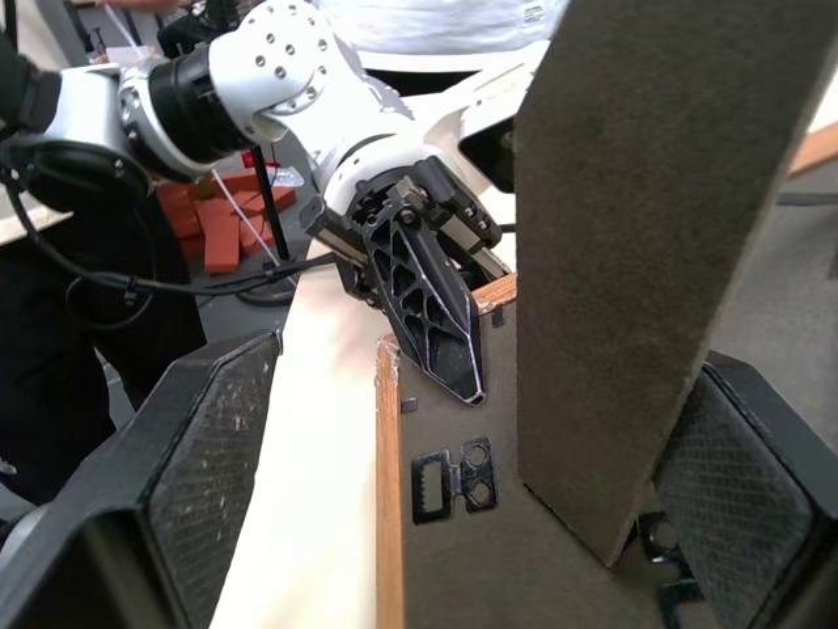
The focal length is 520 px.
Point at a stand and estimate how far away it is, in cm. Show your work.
Pixel: (640, 262)
Edge pixels: (516, 188), (729, 284)
Size in pixels = sqrt((729 - 516)^2 + (284 - 188)^2) = 234 px
Real size ≈ 3.1 cm
Depth = focal length * real size / size in pixels = 520 * 3.1 / 234 = 6.9 cm
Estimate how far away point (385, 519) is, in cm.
13.4
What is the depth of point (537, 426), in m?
0.108
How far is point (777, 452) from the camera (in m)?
0.061
